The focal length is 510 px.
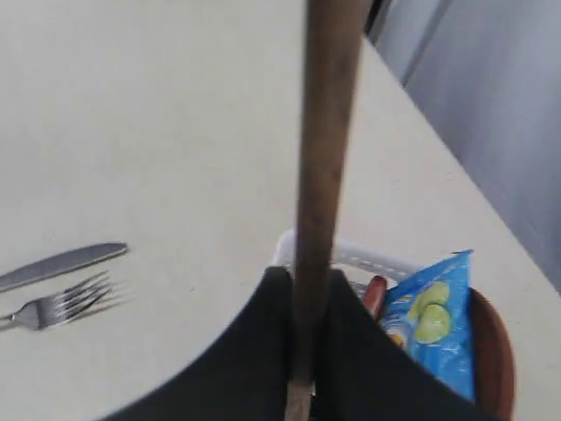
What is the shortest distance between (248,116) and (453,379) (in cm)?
34.4

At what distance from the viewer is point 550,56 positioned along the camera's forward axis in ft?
2.566

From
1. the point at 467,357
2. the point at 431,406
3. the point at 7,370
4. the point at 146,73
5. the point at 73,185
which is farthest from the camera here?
the point at 146,73

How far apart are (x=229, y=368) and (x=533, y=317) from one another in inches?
18.67

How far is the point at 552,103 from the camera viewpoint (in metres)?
0.810

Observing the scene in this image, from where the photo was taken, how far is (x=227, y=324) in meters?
0.422

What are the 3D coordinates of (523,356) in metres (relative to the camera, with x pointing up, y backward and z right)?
(-0.126, -0.455, 0.211)

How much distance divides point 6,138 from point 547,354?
0.523 m

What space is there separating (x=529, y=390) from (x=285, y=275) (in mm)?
409

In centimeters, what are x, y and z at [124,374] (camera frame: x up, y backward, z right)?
(-11.9, -38.9, -11.3)

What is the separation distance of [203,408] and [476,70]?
0.959 meters

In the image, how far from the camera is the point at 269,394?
69 millimetres

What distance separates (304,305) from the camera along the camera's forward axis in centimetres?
10.3

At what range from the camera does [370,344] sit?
3.32 inches

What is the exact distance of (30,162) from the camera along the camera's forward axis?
0.470 m

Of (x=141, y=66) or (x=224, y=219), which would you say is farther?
(x=141, y=66)

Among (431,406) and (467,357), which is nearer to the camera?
(431,406)

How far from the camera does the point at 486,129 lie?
934mm

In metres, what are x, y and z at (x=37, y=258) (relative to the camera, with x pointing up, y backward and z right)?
(-0.038, -0.424, -0.195)

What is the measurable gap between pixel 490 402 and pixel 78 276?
0.311m

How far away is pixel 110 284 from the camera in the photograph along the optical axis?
0.423 m

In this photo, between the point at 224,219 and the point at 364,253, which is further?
the point at 224,219

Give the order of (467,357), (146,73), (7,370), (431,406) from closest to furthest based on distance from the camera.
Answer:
(431,406) < (467,357) < (7,370) < (146,73)
